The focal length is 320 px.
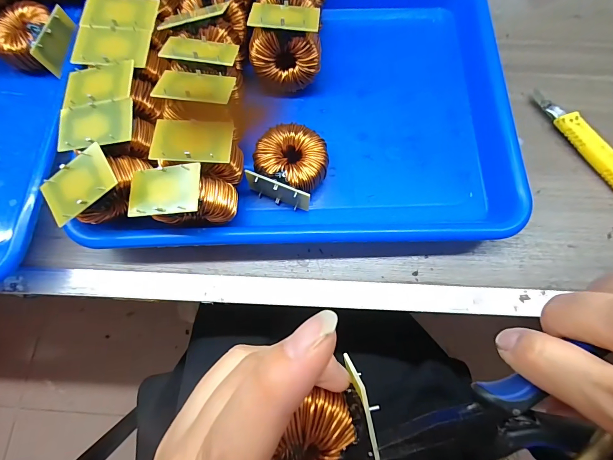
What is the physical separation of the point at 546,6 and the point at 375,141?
0.229 m

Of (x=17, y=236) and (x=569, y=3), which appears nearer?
(x=17, y=236)

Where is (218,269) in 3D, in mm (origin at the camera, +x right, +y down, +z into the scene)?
(-67, 30, 244)

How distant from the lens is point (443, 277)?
242mm

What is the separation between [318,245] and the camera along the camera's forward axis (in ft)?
0.816

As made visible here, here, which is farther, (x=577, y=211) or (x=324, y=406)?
(x=577, y=211)

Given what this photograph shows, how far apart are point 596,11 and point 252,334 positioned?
0.485 m

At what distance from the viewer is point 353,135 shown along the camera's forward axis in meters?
0.270

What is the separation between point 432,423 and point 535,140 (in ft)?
0.850

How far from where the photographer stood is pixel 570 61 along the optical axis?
288 mm

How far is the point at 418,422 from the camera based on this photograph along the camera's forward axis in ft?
0.386

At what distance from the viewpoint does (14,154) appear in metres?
0.266

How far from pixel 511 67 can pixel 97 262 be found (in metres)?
0.391

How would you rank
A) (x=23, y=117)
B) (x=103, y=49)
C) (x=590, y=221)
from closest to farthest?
(x=103, y=49)
(x=590, y=221)
(x=23, y=117)

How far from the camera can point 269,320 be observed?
39.5 centimetres

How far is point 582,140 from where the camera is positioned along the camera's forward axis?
0.256 metres

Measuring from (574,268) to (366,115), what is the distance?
0.202 m

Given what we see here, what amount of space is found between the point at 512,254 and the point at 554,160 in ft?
0.308

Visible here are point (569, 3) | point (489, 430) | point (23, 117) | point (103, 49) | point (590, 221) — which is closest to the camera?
point (489, 430)

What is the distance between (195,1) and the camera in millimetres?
248

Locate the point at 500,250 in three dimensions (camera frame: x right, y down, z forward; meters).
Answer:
(0.149, 0.016, 0.246)

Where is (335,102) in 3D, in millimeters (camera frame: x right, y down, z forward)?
(25, -111, 278)
